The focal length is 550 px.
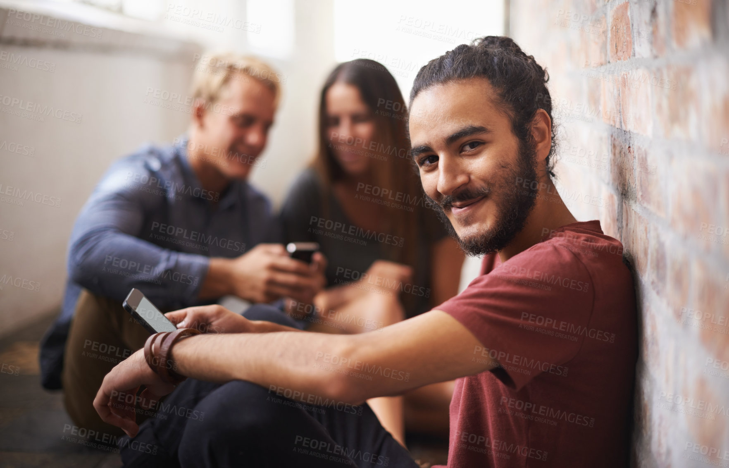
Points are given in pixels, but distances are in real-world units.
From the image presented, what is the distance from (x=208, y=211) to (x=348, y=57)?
232cm

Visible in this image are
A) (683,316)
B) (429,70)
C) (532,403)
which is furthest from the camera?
(429,70)

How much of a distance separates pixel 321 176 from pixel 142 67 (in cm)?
193

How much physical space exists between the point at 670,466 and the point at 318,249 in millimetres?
1569

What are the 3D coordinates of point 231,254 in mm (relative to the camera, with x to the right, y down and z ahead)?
(-521, 80, 2145)

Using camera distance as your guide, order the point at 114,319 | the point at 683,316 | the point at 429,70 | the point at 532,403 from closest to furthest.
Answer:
the point at 683,316, the point at 532,403, the point at 429,70, the point at 114,319

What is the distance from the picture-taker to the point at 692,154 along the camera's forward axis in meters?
0.56

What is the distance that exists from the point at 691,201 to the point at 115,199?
1716mm

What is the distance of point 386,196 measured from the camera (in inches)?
84.2

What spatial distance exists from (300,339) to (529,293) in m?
0.31

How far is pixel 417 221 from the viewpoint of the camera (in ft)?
6.93

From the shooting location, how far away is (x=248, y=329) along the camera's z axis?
3.38ft

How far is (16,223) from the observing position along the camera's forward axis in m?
2.57

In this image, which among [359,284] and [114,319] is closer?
[114,319]

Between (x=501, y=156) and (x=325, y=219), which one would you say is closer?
(x=501, y=156)

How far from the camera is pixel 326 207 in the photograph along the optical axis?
220cm

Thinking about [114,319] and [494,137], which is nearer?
[494,137]

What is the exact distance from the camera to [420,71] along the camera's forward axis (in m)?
0.95

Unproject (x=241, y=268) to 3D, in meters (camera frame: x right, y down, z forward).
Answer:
(-0.40, 0.11, 1.79)

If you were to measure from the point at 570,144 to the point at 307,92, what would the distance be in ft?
10.5

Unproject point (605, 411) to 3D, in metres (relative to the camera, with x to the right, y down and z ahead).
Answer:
(0.35, 0.25, 0.79)

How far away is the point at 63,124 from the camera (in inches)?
110

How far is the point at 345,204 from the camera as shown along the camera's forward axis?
2.21m
